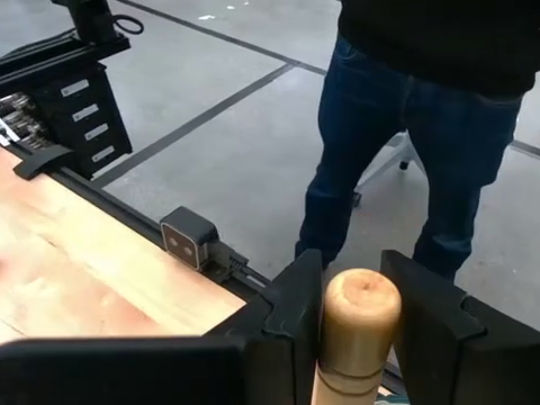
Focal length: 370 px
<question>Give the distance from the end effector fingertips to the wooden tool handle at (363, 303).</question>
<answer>That's about 3.1 centimeters.</answer>
